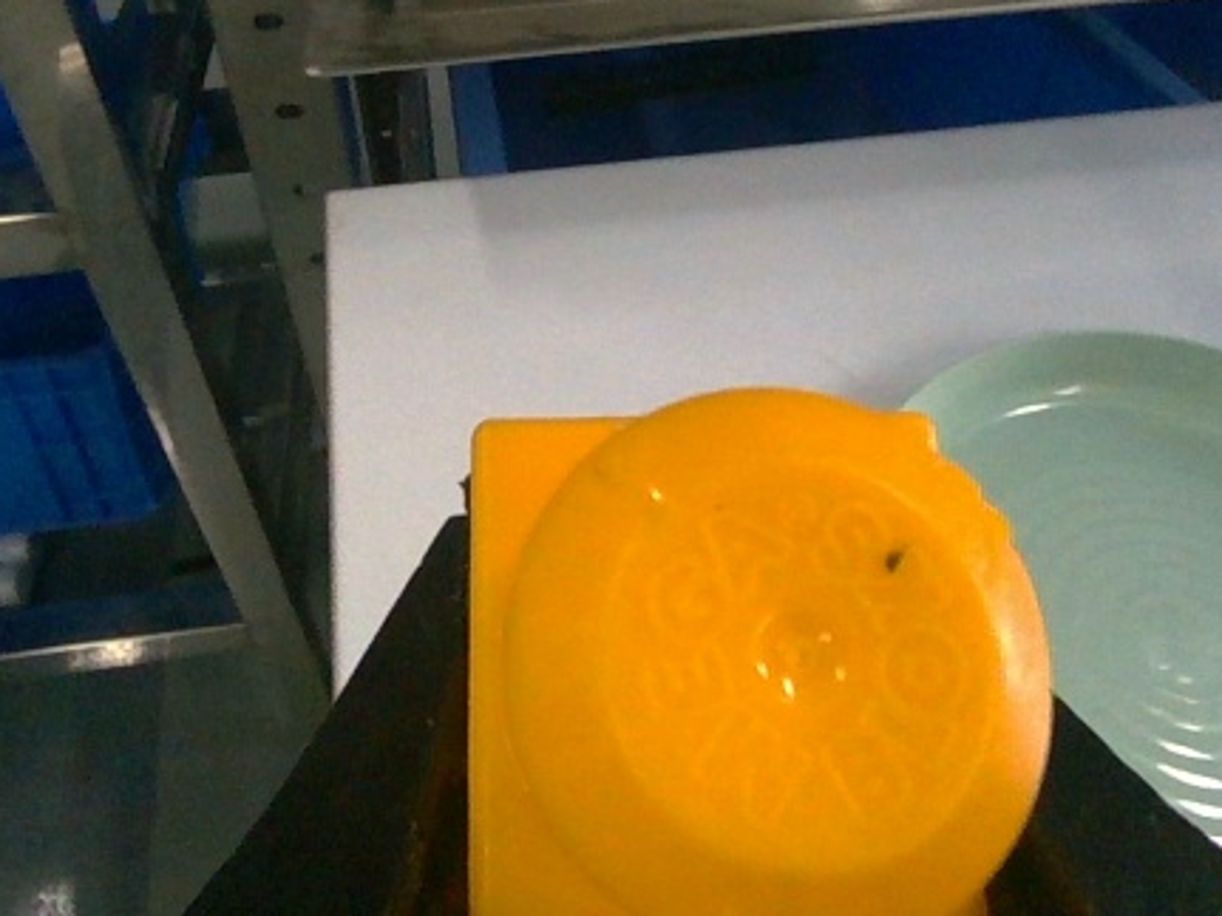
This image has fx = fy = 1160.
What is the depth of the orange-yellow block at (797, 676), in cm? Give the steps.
Physical span ~ 3.3 cm
Opposite edges: (472, 676), (1047, 676)
Apparent span = 1047 - 472 = 575 px
Depth = focal length * physical span / apparent span = 1160 * 3.3 / 575 = 6.7 cm
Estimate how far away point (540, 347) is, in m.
0.38
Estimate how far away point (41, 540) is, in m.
0.86
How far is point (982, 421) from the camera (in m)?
0.35
